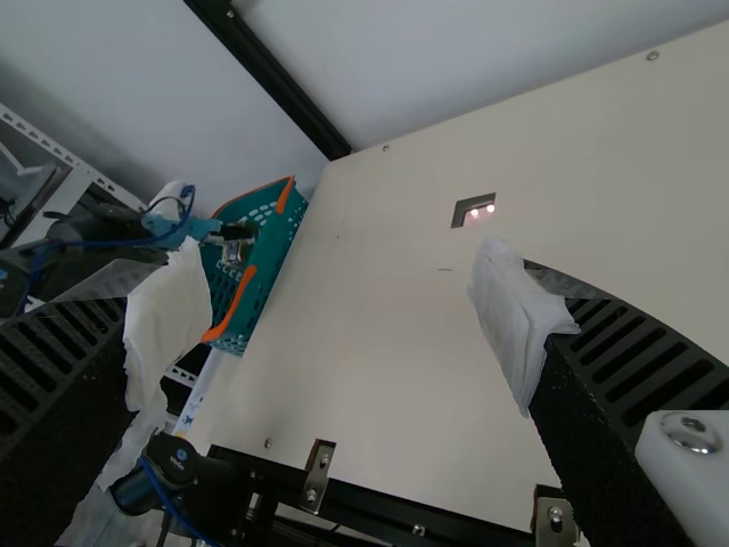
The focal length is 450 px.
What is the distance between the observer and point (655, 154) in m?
0.498

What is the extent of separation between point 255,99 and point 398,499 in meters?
0.798

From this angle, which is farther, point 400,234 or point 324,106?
point 324,106

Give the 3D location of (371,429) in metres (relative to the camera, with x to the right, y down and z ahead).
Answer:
(0.008, 0.186, 0.533)

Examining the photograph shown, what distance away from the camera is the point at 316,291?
749 mm

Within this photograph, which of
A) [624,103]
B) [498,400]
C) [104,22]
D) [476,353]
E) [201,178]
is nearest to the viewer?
[498,400]

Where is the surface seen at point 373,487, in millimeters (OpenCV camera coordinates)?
(8, 236, 491)

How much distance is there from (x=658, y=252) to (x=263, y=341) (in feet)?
1.916

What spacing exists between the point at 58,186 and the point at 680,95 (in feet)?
4.358

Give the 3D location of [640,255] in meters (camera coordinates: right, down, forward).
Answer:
(0.278, -0.017, 0.448)

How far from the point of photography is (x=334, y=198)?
87.4 centimetres

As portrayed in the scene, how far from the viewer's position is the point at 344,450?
0.539 metres

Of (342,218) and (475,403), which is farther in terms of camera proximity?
(342,218)

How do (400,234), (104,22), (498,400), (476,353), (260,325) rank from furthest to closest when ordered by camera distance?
(104,22) → (260,325) → (400,234) → (476,353) → (498,400)

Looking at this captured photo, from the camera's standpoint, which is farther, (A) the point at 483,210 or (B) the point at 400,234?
(B) the point at 400,234

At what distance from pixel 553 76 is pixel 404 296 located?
41.7cm

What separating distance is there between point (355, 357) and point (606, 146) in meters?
0.415

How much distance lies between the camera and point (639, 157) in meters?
0.507

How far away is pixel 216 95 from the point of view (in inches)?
37.49

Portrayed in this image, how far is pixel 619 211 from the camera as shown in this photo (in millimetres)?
488

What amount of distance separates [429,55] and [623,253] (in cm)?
46.1

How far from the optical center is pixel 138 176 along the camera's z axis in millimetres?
1342

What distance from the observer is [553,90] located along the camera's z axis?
2.148 ft
